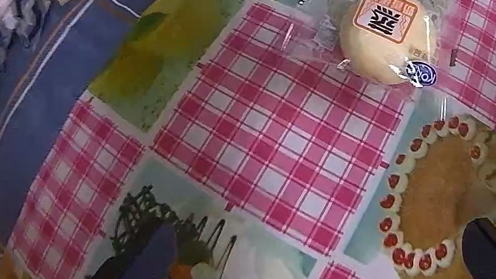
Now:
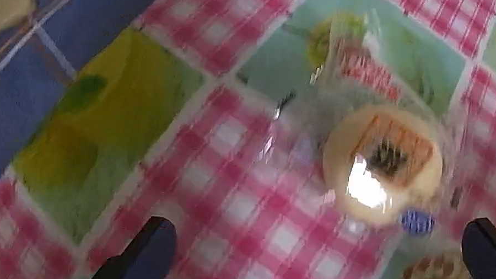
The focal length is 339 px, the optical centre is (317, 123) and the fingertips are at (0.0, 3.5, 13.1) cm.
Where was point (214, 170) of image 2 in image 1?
[255, 61]
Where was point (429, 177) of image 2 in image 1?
[421, 32]
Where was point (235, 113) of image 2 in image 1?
[268, 21]
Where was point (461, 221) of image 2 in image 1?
[468, 88]
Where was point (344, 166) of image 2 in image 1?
[353, 34]
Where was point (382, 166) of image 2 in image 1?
[380, 25]
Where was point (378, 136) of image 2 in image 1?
[373, 3]
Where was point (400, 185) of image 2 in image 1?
[398, 39]
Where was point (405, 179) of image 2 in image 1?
[401, 34]
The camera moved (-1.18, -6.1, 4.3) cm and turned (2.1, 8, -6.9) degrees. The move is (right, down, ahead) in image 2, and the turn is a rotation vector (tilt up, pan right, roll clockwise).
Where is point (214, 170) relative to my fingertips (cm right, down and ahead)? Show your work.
Same point in image 1: (255, 61)
Lens distortion: small
With the camera's turn undone = (255, 61) rotated by (-2.1, -8, 6.9) degrees = (213, 62)
Disparity in y = 62 - 170 = -108 px
Pixels from centre = 62 - 123 = -61 px
Depth = (focal length · move down - pixels from centre · move ahead) / disparity = (339 · (-6.1) - (-61) · 4.3) / (-108) = (-2067.9 - (-262.3)) / (-108) = -1805.6 / (-108) = 16.7 cm
Right of the camera ≈ -5.3 cm
Down from the camera ≈ 2.4 cm
From the fingertips = (right, down, depth) - fingertips = (-5.3, 2.4, 16.7) - (0.0, 3.5, 13.1) = (-5.3, -1.1, 3.6) cm
Would closing now pinch that exact spot? no
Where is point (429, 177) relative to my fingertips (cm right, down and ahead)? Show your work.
Same point in image 1: (421, 32)
Lens distortion: small
With the camera's turn undone = (421, 32) rotated by (-2.1, -8, 6.9) degrees = (379, 58)
Disparity in y = 58 - 177 = -119 px
Pixels from centre = 58 - 123 = -65 px
Depth = (focal length · move down - pixels from centre · move ahead) / disparity = (339 · (-6.1) - (-65) · 4.3) / (-119) = (-2067.9 - (-279.5)) / (-119) = -1788.4 / (-119) = 15.0 cm
Right of the camera ≈ 5.2 cm
Down from the camera ≈ 2.5 cm
From the fingertips = (right, down, depth) - fingertips = (5.2, 2.5, 15.0) - (0.0, 3.5, 13.1) = (5.2, -1.0, 1.9) cm
Would closing now pinch that exact spot? no
